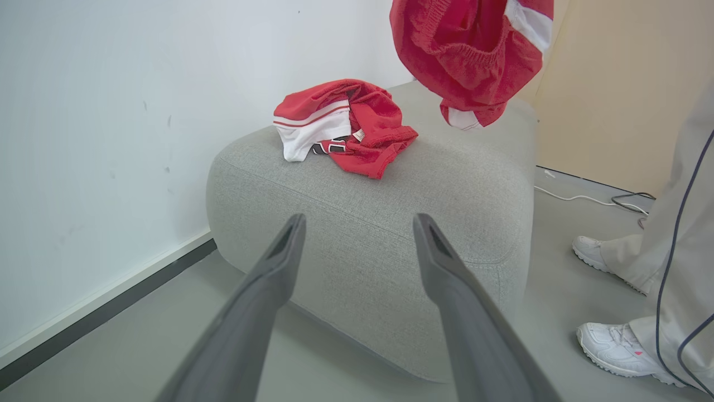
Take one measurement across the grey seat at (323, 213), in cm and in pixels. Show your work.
Actual size ≈ 54.9 cm
Opposite edges: (205, 193), (530, 249)
Size in the image = √((530 - 205)² + (249 - 193)²) = 330 px
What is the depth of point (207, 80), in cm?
54.9
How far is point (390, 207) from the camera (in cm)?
37.2
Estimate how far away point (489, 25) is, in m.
0.293
